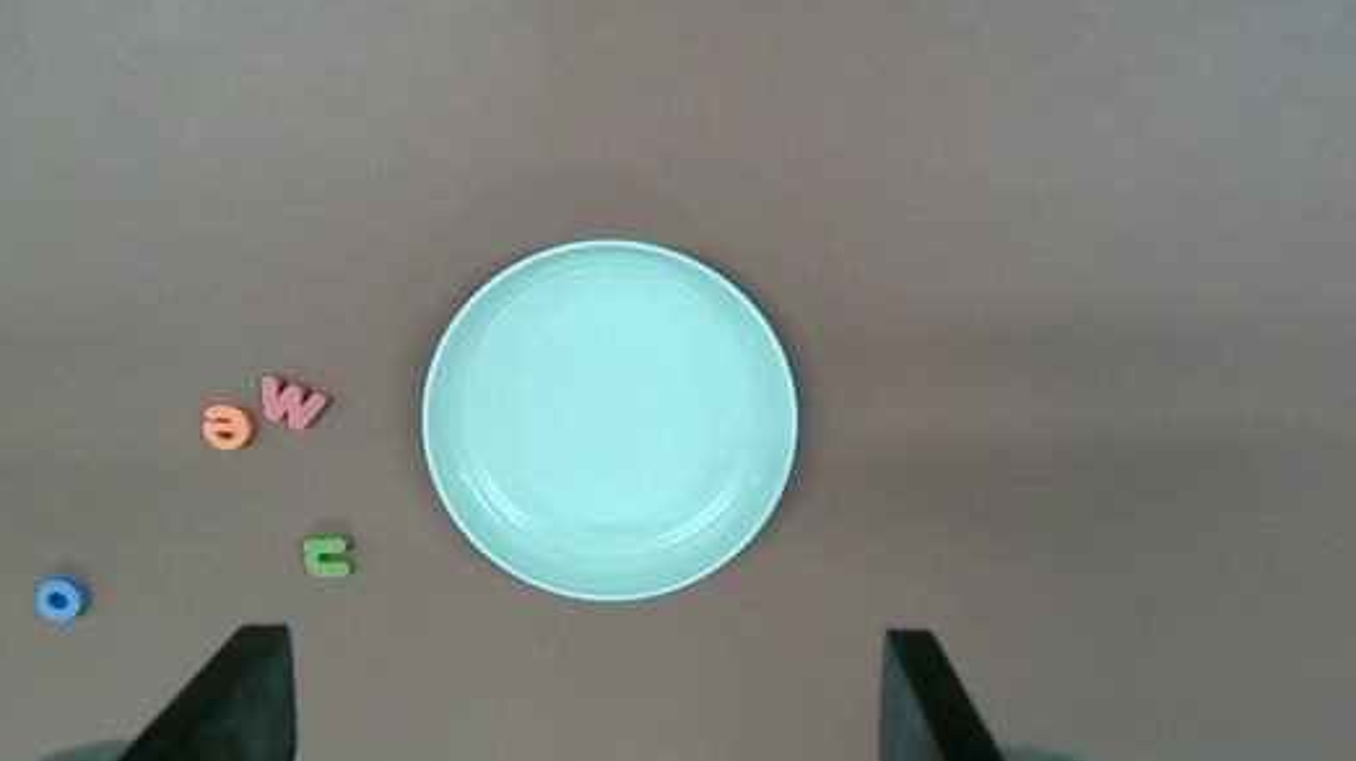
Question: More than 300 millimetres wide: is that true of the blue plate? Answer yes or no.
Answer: No

